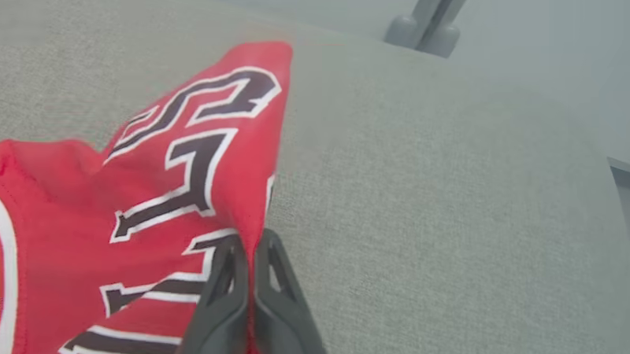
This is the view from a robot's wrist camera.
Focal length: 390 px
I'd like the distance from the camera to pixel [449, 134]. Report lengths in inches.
13.5 inches.

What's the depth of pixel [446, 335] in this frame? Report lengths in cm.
Approximately 24.3 centimetres.

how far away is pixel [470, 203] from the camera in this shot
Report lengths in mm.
Approximately 305 millimetres.

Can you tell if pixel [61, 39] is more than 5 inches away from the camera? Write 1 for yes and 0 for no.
1

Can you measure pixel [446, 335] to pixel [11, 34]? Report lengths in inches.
Roughly 15.9 inches in a straight line.

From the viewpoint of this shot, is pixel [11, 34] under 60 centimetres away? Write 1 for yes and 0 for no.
1

